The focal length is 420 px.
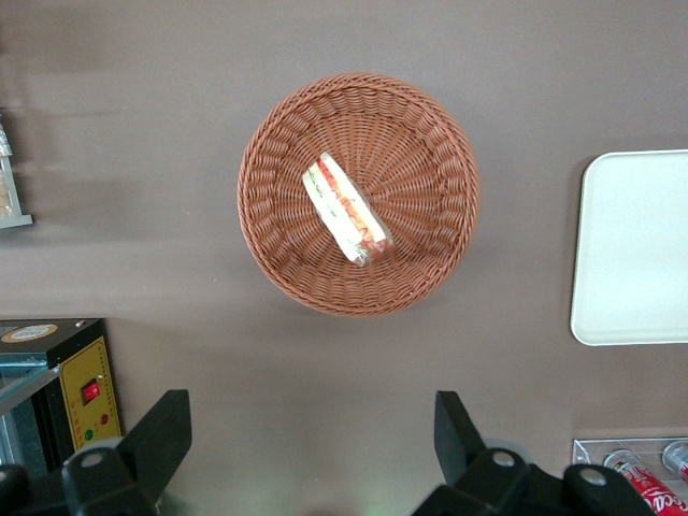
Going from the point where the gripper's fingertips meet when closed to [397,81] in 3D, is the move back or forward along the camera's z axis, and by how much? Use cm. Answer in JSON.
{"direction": "forward", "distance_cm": 31.3}

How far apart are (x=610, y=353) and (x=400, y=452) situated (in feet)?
1.125

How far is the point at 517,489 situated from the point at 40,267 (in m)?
0.696

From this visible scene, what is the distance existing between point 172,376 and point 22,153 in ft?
1.219

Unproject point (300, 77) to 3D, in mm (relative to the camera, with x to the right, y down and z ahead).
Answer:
(-59, -237, 529)

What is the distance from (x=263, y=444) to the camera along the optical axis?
0.651 m

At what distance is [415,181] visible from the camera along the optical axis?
542mm

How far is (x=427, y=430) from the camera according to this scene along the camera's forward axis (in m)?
0.637

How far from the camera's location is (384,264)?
1.866 ft

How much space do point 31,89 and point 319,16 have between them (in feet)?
1.271

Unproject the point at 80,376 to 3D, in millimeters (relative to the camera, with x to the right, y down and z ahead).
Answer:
(-346, 147, 537)

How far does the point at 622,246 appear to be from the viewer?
1.848ft

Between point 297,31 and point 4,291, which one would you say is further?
point 4,291

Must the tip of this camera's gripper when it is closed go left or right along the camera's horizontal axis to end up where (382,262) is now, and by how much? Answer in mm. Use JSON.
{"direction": "right", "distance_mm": 60}

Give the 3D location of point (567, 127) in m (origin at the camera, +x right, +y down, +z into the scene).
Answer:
(0.283, -0.175, 0.533)

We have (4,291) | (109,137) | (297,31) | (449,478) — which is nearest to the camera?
(449,478)

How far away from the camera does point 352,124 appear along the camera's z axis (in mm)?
533

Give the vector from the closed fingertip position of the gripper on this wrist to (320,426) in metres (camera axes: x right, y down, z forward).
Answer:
(-0.028, 0.198, 0.477)

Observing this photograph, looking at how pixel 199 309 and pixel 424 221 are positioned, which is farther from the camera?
pixel 199 309

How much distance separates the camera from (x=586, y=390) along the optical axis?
0.614m

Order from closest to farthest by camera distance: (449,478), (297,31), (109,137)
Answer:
(449,478), (297,31), (109,137)

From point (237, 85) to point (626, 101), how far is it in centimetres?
49.5

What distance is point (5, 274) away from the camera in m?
0.599

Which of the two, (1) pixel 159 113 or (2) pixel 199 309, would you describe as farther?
(2) pixel 199 309

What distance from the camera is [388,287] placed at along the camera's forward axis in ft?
1.812

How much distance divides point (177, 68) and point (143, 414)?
507 millimetres

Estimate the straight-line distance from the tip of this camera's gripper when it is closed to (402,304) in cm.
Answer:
37.7
